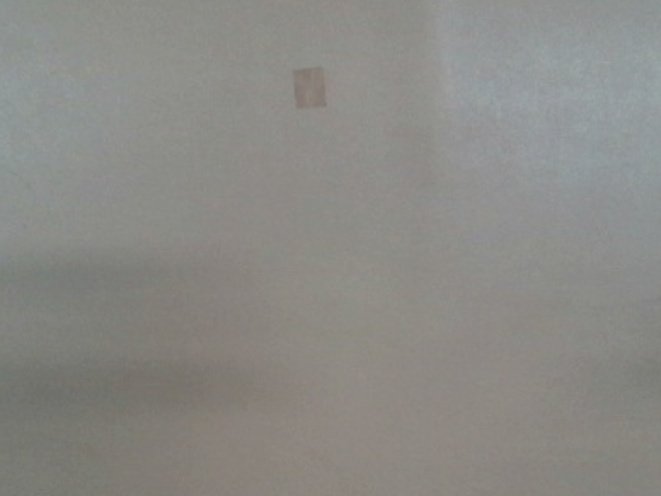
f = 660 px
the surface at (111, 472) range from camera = 55.2 cm
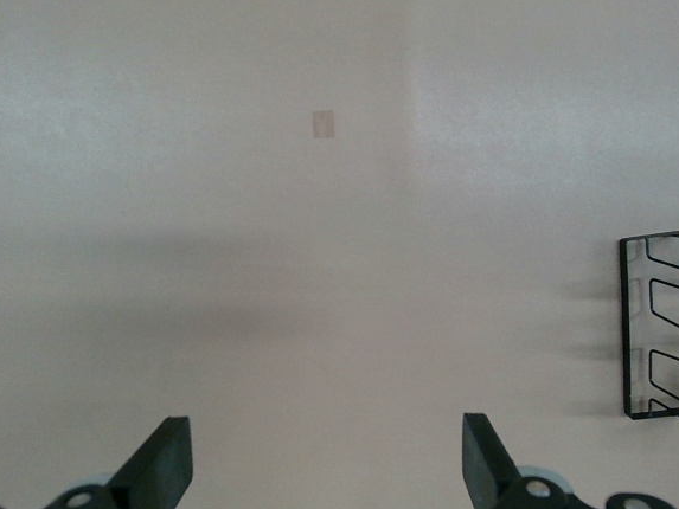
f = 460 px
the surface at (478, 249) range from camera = 52.8 cm
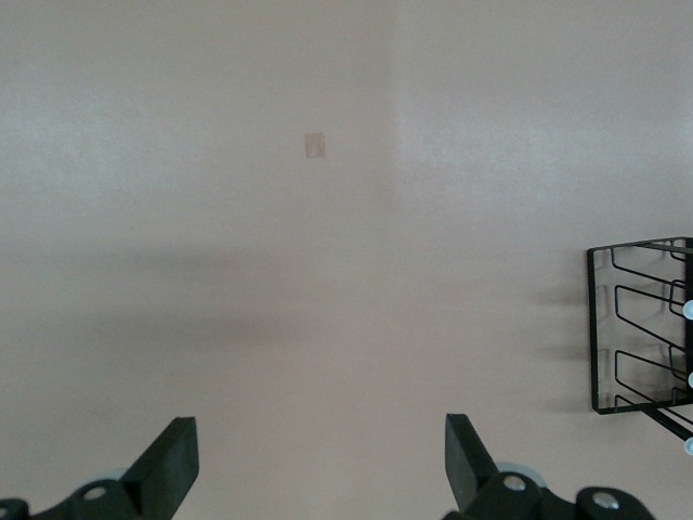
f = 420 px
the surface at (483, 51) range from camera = 49.6 cm
